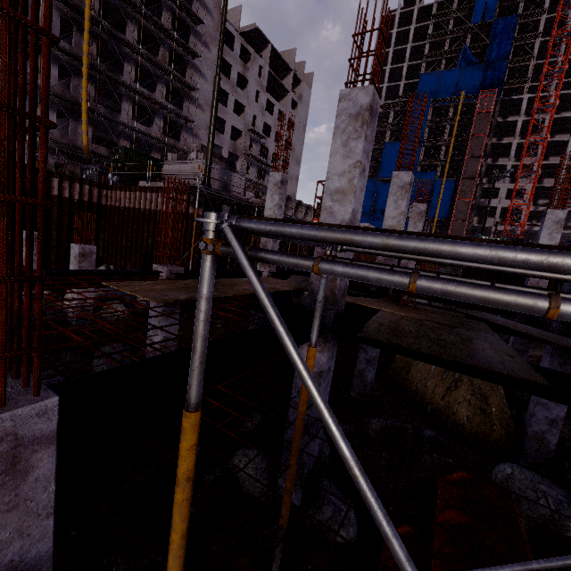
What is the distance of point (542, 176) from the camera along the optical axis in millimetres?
55250

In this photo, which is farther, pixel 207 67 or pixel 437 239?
pixel 207 67

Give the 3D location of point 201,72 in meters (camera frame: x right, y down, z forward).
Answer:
(-11.64, -29.37, 39.41)

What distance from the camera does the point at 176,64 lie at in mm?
39312

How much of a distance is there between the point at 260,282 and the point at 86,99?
36088 millimetres

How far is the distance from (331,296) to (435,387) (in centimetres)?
834

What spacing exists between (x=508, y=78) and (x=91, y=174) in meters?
80.7

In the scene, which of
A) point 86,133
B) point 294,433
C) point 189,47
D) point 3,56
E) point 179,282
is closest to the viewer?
point 3,56

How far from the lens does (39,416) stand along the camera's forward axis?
63.7 inches

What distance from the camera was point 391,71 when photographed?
70.1 metres

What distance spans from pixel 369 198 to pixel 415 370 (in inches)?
2376

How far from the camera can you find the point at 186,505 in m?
1.59

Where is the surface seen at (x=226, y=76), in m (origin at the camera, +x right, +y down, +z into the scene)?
(-9.92, -34.99, 47.75)

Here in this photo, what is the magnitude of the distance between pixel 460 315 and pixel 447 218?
60.3 metres

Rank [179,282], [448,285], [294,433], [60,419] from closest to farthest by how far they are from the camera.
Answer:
[448,285]
[60,419]
[294,433]
[179,282]

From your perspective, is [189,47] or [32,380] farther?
[189,47]

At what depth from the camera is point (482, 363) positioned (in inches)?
154

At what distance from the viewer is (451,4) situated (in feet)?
208

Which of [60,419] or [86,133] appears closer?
[60,419]

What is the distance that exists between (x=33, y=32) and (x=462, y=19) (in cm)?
9161

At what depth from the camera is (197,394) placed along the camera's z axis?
1.51 metres

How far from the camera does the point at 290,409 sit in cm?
605

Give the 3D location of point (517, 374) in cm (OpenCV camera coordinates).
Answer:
(300, 115, 369)
